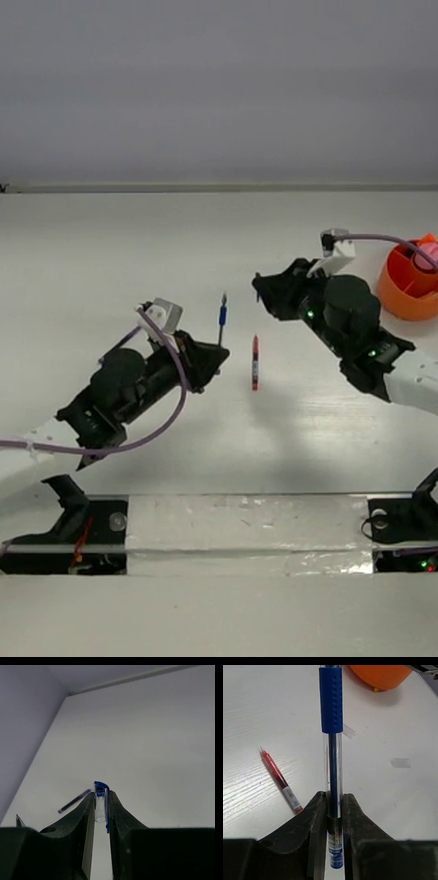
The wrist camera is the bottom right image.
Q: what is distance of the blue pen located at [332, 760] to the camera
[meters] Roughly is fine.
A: 0.12 m
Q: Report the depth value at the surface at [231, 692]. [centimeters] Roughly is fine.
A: 35 cm
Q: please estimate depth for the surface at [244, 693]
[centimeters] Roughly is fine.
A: 36 cm
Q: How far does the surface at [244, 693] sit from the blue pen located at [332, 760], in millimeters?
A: 290 mm
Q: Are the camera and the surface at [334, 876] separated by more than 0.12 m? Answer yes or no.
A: Yes
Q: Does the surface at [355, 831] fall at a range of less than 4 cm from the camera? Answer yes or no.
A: No
